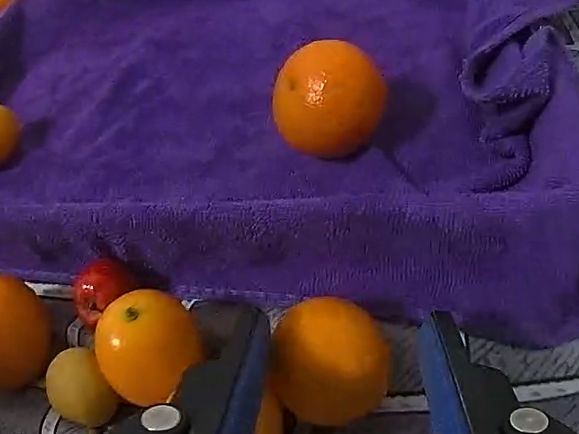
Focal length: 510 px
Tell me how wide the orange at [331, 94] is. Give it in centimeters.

My estimate is 4.0 cm.

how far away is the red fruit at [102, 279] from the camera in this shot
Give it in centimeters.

Depth: 14.5 cm.

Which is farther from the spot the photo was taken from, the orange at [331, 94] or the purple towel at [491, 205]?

Probably the orange.

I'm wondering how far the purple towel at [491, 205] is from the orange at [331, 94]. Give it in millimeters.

Estimated: 69 mm.

